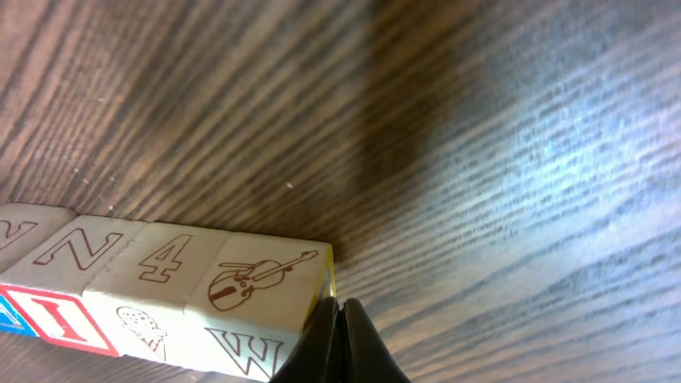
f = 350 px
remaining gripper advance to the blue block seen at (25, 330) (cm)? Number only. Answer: 0.9
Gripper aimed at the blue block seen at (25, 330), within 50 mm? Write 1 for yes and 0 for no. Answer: 0
